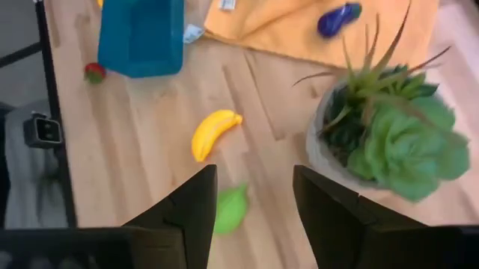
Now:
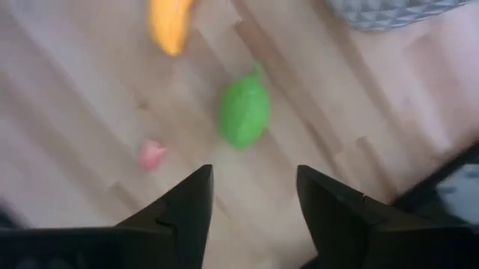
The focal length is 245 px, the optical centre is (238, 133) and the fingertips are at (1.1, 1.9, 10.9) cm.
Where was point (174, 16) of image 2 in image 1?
[206, 141]
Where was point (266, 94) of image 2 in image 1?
[245, 203]
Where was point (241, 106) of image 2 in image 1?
[224, 205]
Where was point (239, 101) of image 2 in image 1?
[225, 201]
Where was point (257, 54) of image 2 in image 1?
[252, 175]
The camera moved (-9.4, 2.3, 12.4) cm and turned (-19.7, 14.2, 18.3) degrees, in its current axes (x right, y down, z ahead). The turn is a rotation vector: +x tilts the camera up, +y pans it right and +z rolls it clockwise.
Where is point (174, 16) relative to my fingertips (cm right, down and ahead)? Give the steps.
Match in image 1: (206, 141)
Lens distortion: small
Without the rotation = (206, 141) rotated by (19.7, -14.2, -18.3) degrees = (129, 75)
Parallax in y = 75 - 16 = 59 px
Pixels from centre = 75 - 133 = -58 px
Depth = (focal length × move down - pixels from centre × move ahead) / parallax = (245 × 2.3 - (-58) × 12.4) / 59 = (563.5 - (-719.2)) / 59 = 1282.7 / 59 = 21.7 cm
Right of the camera = (x - centre x) × depth / focal length = (174 - 238) × 21.7 / 245 = -5.7 cm
Down from the camera = (y - centre y) × depth / focal length = (16 - 133) × 21.7 / 245 = -10.4 cm
From the fingertips = (right, down, depth) - fingertips = (-5.7, -10.4, 21.7) - (1.1, 1.9, 10.9) = (-6.8, -12.3, 10.8) cm
Between the fingers? no
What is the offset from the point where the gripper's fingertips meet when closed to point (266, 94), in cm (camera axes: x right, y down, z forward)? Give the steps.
Match in image 1: (245, 203)
Lens distortion: small
Without the rotation = (245, 203) rotated by (19.7, -14.2, -18.3) degrees = (193, 122)
Parallax in x = 193 - 266 = -73 px
Pixels from centre = 193 - 238 = -45 px
Depth = (focal length × move right - pixels from centre × move ahead) / parallax = (245 × (-9.4) - (-45) × 12.4) / (-73) = (-2303 - (-558)) / (-73) = -1745 / (-73) = 23.9 cm
Right of the camera = (x - centre x) × depth / focal length = (266 - 238) × 23.9 / 245 = 2.7 cm
Down from the camera = (y - centre y) × depth / focal length = (94 - 133) × 23.9 / 245 = -3.8 cm
From the fingertips = (right, down, depth) - fingertips = (2.7, -3.8, 23.9) - (1.1, 1.9, 10.9) = (1.6, -5.7, 13.0) cm
Between the fingers? no
